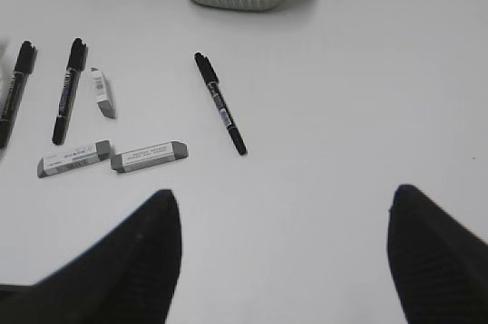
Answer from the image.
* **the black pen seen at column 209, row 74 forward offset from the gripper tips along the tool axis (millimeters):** 340
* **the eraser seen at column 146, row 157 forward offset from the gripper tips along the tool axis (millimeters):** 250
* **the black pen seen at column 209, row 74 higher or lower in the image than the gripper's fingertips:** higher
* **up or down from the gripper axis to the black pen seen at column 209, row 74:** down
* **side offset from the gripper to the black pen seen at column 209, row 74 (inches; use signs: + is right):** -2.9
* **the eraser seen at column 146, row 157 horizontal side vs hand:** left
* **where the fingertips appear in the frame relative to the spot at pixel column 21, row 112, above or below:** below
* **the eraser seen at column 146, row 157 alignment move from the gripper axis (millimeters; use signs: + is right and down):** -120, 114
